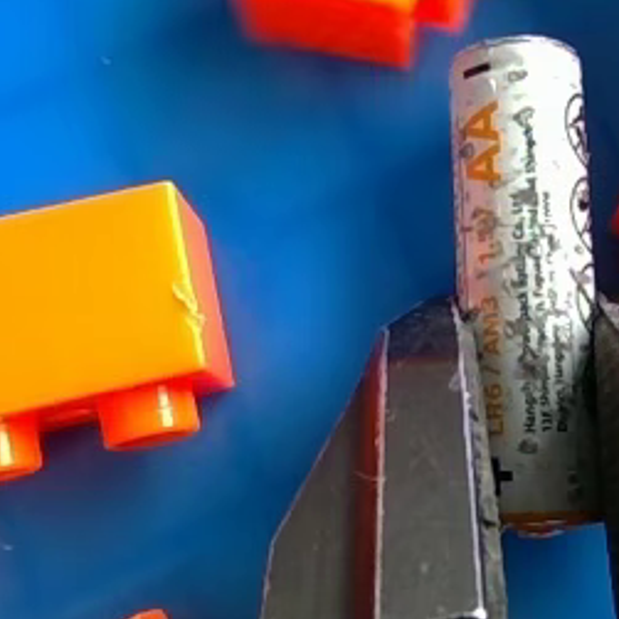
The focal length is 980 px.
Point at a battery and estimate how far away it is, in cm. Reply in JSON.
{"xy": [524, 188], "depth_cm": 9.1}
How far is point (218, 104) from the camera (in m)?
0.12
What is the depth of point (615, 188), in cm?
11.3
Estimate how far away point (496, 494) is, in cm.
8.6
